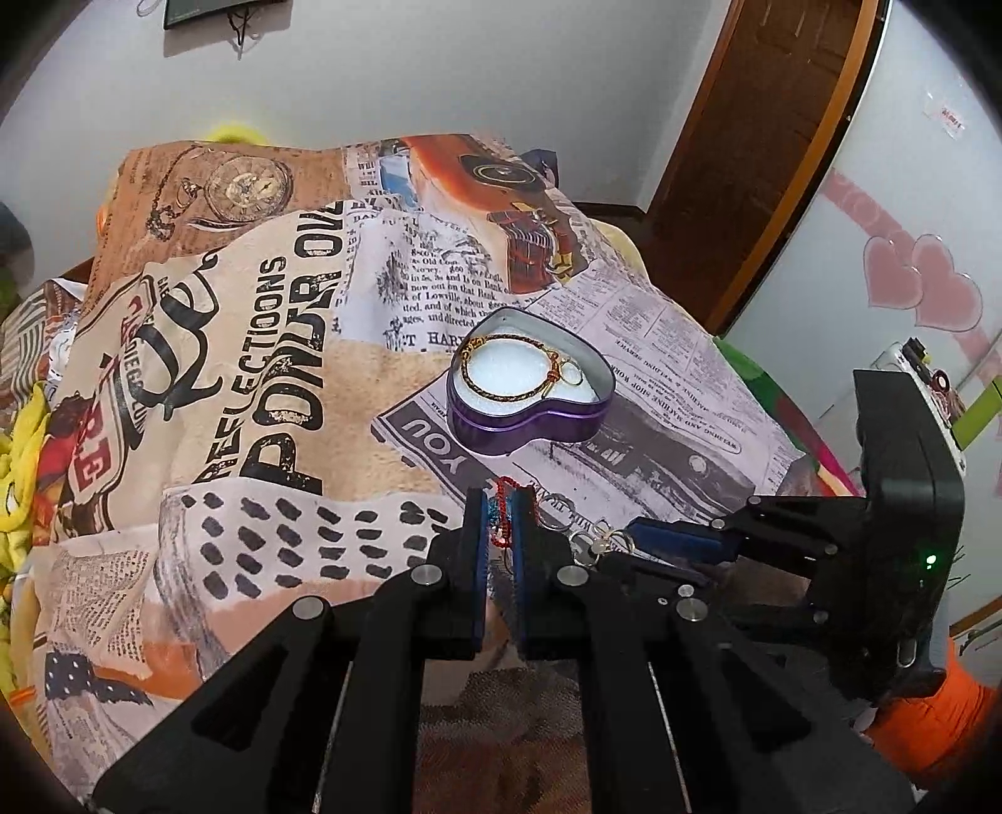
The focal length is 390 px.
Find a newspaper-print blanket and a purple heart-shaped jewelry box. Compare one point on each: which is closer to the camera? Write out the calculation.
Newspaper-print blanket: pixel (248, 448), depth ≈ 15.0 cm
Purple heart-shaped jewelry box: pixel (555, 419), depth ≈ 22.1 cm
Depths: 15.0 < 22.1
Answer: newspaper-print blanket
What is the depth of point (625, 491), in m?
0.213
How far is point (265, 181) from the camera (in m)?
0.383
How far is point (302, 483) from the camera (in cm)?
15.6
